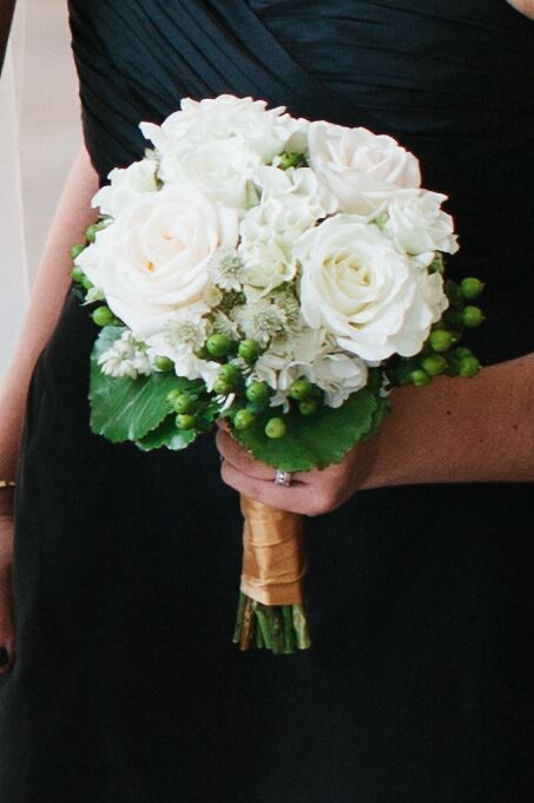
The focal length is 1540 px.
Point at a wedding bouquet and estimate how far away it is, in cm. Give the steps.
Pixel: (265, 308)
Opposite edges: (265, 105), (265, 643)
Apparent size = 643 − 105 = 538 px
Physical size ≈ 30.0 cm
Depth = focal length × physical size / apparent size = 1540 × 30.0 / 538 = 85.9 cm
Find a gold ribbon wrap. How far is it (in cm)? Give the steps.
Pixel: (272, 554)
Opposite edges: (264, 505), (279, 604)
Apparent size = √((279 − 264)² + (604 − 505)²) = 100 px
Physical size ≈ 6.4 cm
Depth = focal length × physical size / apparent size = 1540 × 6.4 / 100 = 98.6 cm
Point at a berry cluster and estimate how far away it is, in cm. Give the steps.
Pixel: (445, 341)
Opposite edges: (415, 384), (482, 284)
Apparent size = √((482 − 415)² + (384 − 284)²) = 120 px
Physical size ≈ 6.9 cm
Depth = focal length × physical size / apparent size = 1540 × 6.9 / 120 = 88.5 cm
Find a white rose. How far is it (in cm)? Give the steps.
Pixel: (159, 255)
Opposite edges: (110, 307), (210, 201)
Apparent size = √((210 − 110)² + (307 − 201)²) = 146 px
Physical size ≈ 8.1 cm
Depth = focal length × physical size / apparent size = 1540 × 8.1 / 146 = 85.4 cm
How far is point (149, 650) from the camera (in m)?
1.094
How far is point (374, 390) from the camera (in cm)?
88.2
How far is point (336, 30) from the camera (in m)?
0.985
